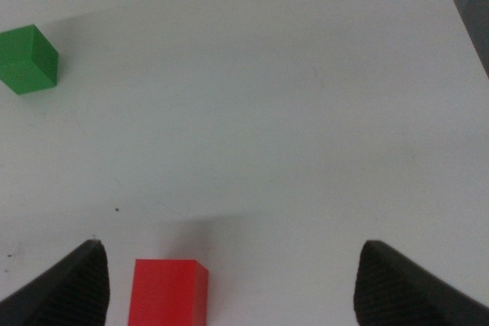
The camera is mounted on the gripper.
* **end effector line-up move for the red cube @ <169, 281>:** Left: 35 millimetres, then down: 113 millimetres.
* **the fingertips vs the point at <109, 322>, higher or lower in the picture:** Higher.
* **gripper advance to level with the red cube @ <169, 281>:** 153 millimetres.
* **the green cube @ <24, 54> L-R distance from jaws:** Left: 202 millimetres.
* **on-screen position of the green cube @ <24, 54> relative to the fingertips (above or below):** Above.
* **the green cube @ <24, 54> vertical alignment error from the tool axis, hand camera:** Up: 31 millimetres.
